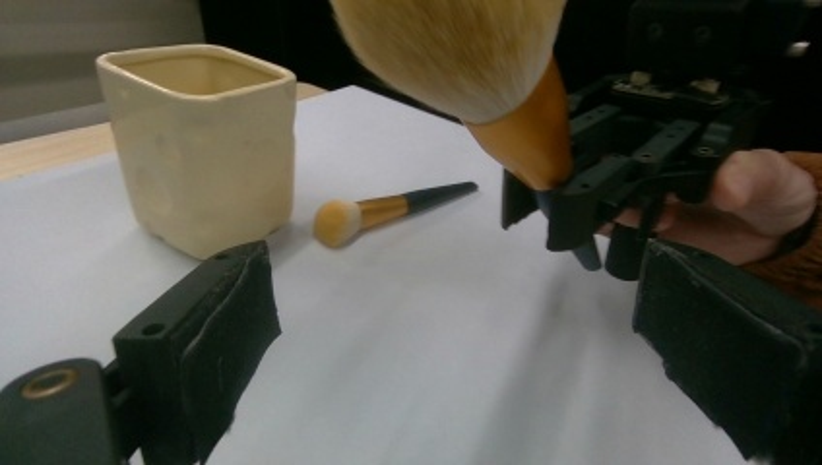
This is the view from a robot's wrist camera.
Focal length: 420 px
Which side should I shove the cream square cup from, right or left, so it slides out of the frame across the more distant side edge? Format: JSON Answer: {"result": "left"}
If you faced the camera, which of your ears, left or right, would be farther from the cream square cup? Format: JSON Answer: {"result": "left"}
